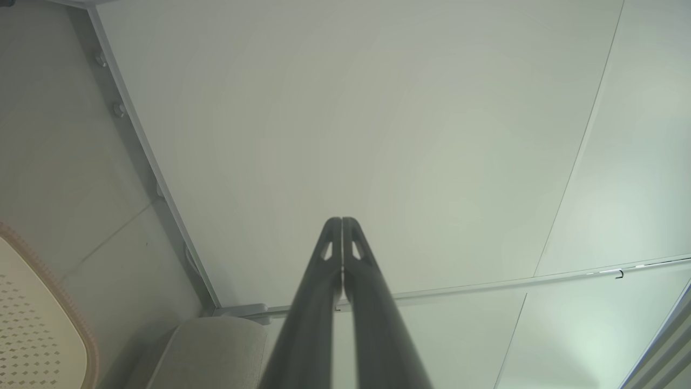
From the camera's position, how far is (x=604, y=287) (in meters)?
0.981

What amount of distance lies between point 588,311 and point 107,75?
71.82 inches

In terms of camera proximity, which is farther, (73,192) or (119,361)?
(119,361)

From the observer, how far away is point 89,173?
556mm

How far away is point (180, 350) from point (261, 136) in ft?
1.728

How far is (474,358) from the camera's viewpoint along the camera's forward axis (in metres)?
1.180

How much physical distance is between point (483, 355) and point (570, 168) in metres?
0.897

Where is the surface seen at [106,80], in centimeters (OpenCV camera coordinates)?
(-59.2, -30.8, 61.5)

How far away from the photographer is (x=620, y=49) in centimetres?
59.3

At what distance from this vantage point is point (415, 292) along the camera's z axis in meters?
0.966

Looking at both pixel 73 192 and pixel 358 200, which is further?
pixel 358 200

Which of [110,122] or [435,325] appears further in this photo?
[435,325]

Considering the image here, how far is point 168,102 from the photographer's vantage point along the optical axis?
60.4cm

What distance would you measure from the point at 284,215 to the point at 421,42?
1.846 feet

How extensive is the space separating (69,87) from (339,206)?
66.9 centimetres

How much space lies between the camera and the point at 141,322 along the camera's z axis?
66.0 centimetres

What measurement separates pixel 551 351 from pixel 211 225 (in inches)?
60.65

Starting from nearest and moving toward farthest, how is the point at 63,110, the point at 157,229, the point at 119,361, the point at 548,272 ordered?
the point at 63,110 < the point at 119,361 < the point at 157,229 < the point at 548,272

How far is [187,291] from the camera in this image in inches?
34.61

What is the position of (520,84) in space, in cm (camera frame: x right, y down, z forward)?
(42.5, -29.7, 63.2)

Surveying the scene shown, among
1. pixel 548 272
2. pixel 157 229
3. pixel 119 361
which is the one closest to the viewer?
pixel 119 361

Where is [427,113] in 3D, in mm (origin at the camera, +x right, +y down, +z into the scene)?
(202, -230, 657)

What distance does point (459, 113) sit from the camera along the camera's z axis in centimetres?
66.1
